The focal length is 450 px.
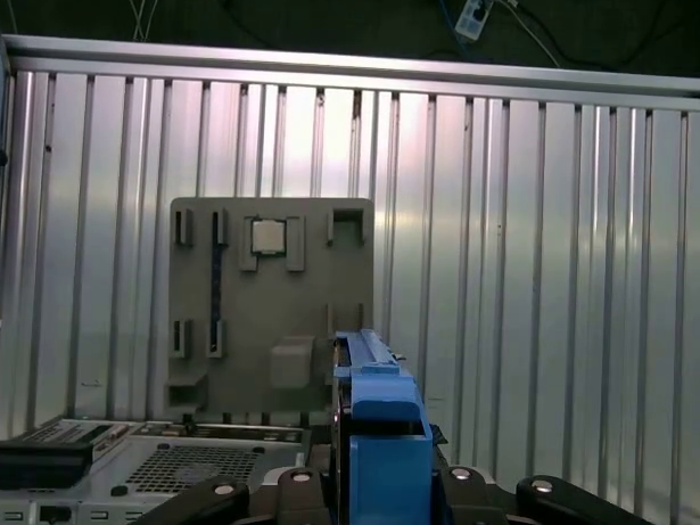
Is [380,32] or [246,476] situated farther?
[380,32]

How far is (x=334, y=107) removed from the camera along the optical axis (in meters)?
0.48

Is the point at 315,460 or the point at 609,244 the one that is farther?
the point at 609,244

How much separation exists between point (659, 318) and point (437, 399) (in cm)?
25.7

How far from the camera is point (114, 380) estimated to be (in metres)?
0.46

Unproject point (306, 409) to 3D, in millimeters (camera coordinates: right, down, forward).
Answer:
(-44, 150, 458)

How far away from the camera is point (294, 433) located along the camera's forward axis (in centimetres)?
43.6

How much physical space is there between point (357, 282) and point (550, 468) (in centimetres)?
28.4

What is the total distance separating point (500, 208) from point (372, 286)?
0.16 meters

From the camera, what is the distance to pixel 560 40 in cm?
138.0

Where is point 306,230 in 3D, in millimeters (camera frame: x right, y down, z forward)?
(-44, -32, 463)

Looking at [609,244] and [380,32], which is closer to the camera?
[609,244]

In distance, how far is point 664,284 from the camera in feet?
1.61

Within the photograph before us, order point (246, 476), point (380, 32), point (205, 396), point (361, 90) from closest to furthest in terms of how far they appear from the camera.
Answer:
point (246, 476)
point (205, 396)
point (361, 90)
point (380, 32)

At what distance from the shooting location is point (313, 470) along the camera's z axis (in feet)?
0.37

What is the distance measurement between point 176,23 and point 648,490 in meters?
1.51

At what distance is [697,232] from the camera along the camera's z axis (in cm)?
49.4

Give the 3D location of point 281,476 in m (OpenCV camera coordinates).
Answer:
(-0.017, 0.054, 0.111)

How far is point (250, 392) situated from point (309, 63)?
1.145ft

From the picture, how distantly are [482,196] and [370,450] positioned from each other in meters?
0.41

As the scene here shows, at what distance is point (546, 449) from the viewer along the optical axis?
474 millimetres

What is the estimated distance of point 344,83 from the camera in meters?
0.48

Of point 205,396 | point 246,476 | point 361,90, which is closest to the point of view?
point 246,476
